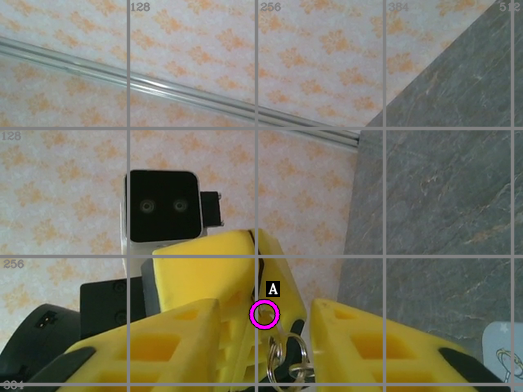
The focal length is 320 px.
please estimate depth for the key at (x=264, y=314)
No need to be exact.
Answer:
Around 0.10 m
